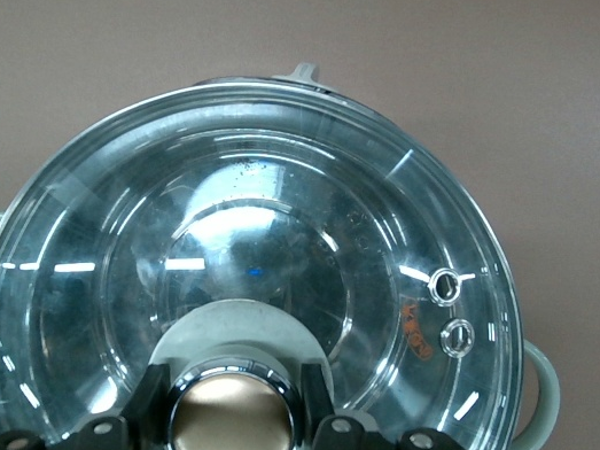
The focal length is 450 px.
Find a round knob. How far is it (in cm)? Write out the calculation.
Location: (232, 435)
Opposite edges: (173, 447), (289, 415)
Apparent span = √((289 - 173)² + (447 - 415)²) = 120 px
True span ≈ 3.6 cm
Depth = focal length · true span / apparent span = 450 · 3.6 / 120 = 13.5 cm
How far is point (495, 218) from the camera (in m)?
0.327
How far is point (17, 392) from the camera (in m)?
0.202
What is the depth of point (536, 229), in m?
0.328
